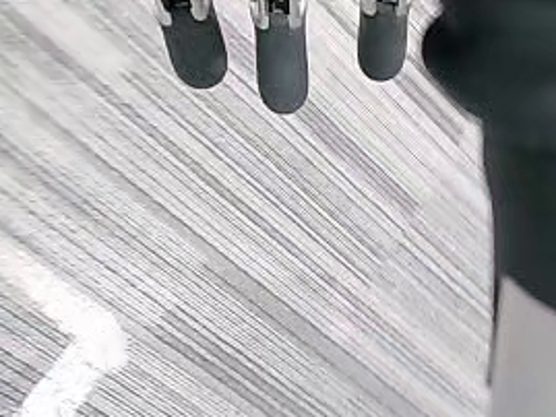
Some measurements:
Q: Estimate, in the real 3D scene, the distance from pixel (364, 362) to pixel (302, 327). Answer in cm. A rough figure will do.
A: approx 9 centimetres
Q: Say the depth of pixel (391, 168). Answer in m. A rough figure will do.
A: That's 0.70 metres.
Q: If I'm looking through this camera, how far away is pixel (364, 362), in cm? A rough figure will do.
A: Looks like 66 centimetres.
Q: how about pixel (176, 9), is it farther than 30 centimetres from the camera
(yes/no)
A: no
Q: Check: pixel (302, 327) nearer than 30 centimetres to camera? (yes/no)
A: no
